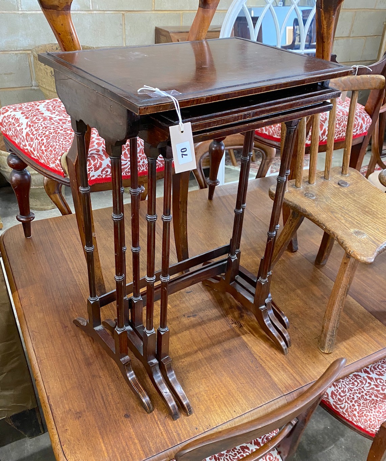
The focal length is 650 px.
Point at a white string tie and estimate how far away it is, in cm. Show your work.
Position in the image: (167, 96)
Endpoints: (144, 84), (183, 123)
Span in pixels = sqrt((183 - 144)^2 + (123 - 84)^2) = 55 px
Real span ≈ 9.2 cm
Distance = focal length * real span / span in pixels = 650 * 9.2 / 55 = 108.7 cm
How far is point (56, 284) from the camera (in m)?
1.658
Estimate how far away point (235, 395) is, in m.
1.369
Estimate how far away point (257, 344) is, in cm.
150.4
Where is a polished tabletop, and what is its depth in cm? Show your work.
Position in the image: (191, 72)
Endpoints: (41, 60), (350, 69)
Span in pixels = sqrt((350 - 41)^2 + (69 - 60)^2) = 309 px
Real span ≈ 59.1 cm
Distance = focal length * real span / span in pixels = 650 * 59.1 / 309 = 124.3 cm
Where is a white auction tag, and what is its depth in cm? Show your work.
Position in the image: (182, 148)
Endpoints: (179, 124), (185, 171)
Span in pixels = sqrt((185 - 179)^2 + (171 - 124)^2) = 47 px
Real span ≈ 8.0 cm
Distance = focal length * real span / span in pixels = 650 * 8.0 / 47 = 110.6 cm
